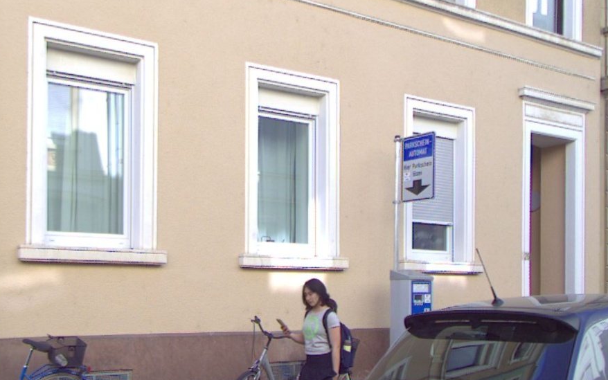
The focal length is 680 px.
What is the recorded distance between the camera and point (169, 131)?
7.09 meters

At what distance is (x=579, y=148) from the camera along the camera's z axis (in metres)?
11.6

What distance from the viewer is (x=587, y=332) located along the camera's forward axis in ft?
11.2

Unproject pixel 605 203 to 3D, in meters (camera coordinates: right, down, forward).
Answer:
(4.74, 0.26, 11.90)

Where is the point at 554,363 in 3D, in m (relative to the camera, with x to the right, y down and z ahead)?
(1.12, 0.76, 3.24)

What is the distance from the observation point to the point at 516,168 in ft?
34.9

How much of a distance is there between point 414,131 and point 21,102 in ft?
14.7

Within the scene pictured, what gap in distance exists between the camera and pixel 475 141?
10.1m

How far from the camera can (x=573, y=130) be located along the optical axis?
11527mm

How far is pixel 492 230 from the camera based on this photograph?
10.2m

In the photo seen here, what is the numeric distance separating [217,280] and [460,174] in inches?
164

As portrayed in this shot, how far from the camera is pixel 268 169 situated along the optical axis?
28.9 ft

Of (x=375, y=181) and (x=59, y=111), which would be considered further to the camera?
(x=375, y=181)

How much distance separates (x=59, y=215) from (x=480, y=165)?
236 inches

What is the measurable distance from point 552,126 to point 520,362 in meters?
8.44

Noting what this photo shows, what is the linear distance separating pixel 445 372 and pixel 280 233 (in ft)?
16.9

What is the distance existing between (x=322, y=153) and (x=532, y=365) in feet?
17.8

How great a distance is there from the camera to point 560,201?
37.8 ft

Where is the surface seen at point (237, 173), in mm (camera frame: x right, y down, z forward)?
(-740, -176, 7584)

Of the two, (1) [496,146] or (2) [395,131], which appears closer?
(2) [395,131]

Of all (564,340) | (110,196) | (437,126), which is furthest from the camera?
(437,126)

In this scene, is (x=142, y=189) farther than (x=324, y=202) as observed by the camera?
No

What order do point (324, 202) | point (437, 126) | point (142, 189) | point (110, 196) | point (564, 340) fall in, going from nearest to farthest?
point (564, 340), point (142, 189), point (110, 196), point (324, 202), point (437, 126)
